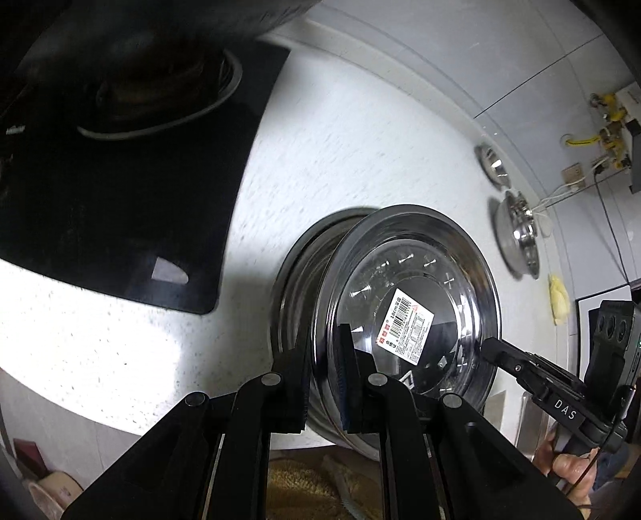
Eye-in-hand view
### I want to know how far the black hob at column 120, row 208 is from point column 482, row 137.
26.5 in

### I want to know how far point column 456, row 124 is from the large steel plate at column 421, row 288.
19.9 in

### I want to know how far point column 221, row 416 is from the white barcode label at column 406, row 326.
4.2 in

